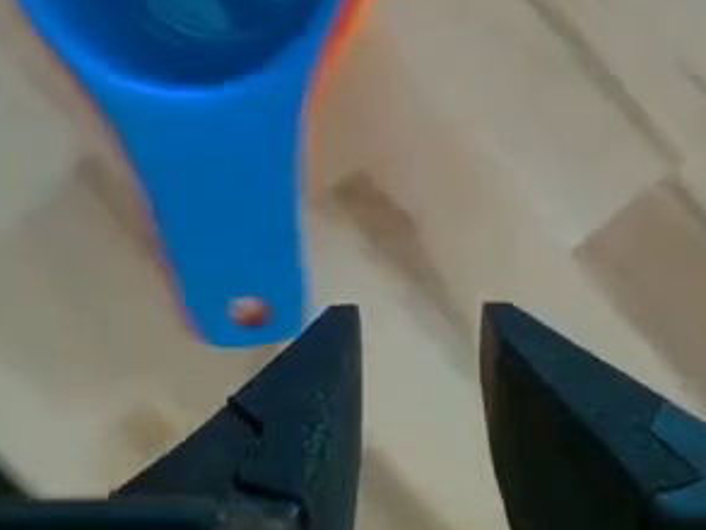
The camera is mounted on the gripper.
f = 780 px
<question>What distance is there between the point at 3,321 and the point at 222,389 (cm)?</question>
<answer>Roughly 7.2 cm in a straight line.</answer>
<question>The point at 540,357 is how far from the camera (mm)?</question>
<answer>Around 88 mm.</answer>
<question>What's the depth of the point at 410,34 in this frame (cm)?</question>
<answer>It's about 22.5 cm away.</answer>
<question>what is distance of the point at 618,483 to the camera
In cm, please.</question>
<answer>Around 6.6 cm.</answer>
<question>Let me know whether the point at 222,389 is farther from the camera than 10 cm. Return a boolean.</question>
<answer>true</answer>
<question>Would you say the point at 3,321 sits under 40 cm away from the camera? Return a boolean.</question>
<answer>true</answer>
